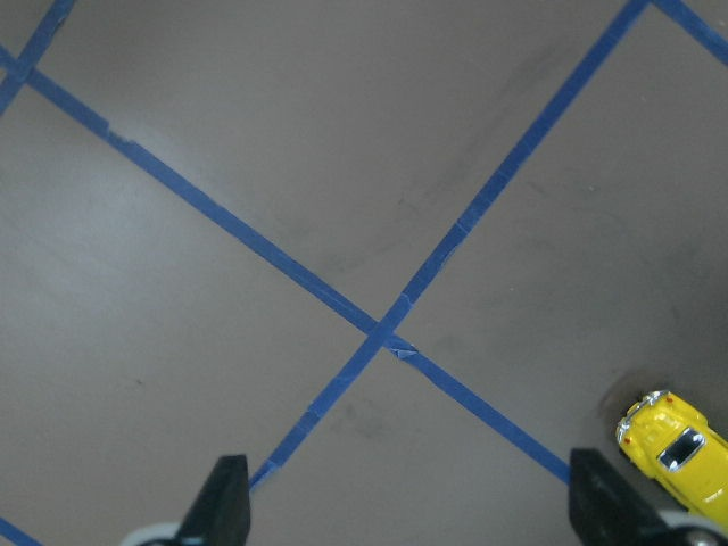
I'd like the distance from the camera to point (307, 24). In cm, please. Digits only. 28.4
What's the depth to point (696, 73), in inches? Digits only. 11.4
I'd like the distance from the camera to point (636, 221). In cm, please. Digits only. 30.0
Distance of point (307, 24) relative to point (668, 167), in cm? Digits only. 21.6
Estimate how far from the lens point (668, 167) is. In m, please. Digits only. 0.296
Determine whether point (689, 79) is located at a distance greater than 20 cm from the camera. Yes
